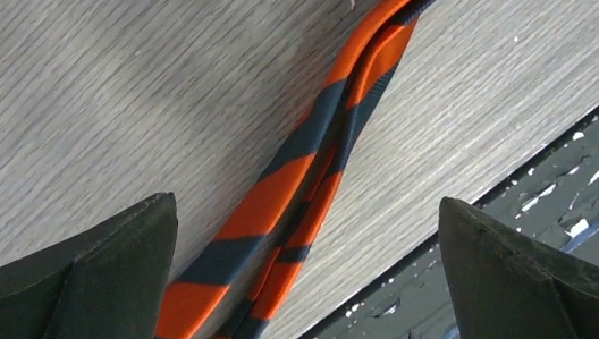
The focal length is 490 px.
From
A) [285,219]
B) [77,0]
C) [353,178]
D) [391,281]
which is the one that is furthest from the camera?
[391,281]

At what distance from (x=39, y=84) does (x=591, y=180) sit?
25.2cm

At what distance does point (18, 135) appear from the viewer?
180 millimetres

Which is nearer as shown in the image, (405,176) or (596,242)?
(405,176)

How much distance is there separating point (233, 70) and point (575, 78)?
0.150m

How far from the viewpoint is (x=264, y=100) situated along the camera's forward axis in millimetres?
190

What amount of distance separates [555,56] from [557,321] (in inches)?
6.31

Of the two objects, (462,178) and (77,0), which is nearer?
(77,0)

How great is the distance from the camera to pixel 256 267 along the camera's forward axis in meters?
0.222

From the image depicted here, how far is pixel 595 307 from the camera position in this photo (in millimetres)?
67

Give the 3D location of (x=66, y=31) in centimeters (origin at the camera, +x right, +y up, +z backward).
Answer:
(-7.9, 4.7, -16.5)

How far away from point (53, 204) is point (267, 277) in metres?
0.090

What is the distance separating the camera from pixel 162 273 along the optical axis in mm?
138

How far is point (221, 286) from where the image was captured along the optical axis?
187 mm

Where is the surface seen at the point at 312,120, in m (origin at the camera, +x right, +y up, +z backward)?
(0.004, 0.016, -0.159)

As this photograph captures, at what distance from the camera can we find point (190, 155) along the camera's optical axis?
0.197 meters

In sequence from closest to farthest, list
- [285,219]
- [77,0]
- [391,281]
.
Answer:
[77,0] < [285,219] < [391,281]

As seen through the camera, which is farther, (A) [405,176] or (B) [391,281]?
(B) [391,281]

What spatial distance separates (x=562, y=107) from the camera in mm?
217

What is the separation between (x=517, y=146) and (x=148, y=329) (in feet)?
0.582

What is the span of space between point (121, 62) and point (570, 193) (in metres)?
0.218

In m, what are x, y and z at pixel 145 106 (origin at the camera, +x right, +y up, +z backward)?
(-0.057, 0.024, -0.183)

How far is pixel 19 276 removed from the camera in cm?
8.7
